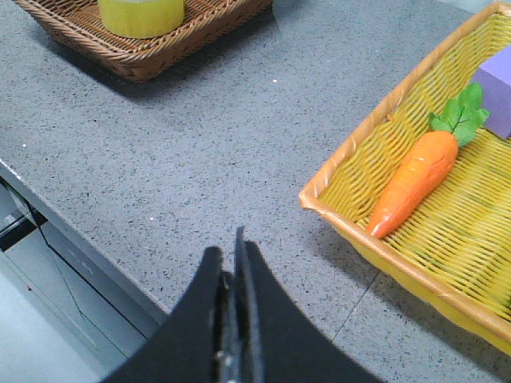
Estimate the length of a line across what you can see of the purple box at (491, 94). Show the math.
Physical size ~ 7.4 cm
Endpoints: (491, 57), (491, 131)
Size in pixels = 131 - 57 = 74 px
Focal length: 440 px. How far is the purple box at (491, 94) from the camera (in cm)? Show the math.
Distance = focal length * physical size / size in pixels = 440 * 7.4 / 74 = 44.0 cm
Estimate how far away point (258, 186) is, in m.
0.42
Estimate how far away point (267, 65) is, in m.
0.55
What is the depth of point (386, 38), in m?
0.60
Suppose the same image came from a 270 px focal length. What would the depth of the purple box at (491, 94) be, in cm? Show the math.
Distance = focal length * physical size / size in pixels = 270 * 7.4 / 74 = 27.0 cm
